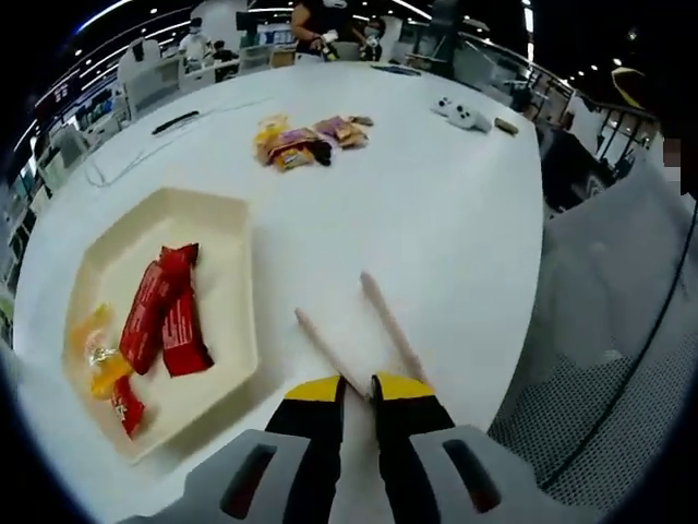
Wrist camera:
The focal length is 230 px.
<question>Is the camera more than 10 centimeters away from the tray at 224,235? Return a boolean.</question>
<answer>True</answer>
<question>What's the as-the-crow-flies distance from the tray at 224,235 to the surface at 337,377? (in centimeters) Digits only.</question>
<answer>13.6</answer>
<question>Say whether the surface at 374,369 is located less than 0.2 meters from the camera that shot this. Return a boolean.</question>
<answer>True</answer>
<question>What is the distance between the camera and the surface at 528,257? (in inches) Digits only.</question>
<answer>7.7</answer>
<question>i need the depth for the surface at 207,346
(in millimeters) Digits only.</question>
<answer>114</answer>
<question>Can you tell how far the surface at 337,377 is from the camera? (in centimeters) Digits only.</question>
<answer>9.8</answer>
